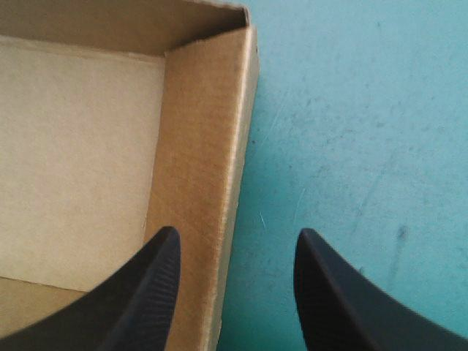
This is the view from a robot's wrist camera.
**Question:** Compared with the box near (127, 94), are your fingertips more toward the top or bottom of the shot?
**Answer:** Bottom.

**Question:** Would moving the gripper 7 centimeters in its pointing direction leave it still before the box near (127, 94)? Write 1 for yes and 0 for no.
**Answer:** 1

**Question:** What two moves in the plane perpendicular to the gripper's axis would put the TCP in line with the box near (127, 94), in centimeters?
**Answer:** 7.7 centimeters left, then 2.4 centimeters up.

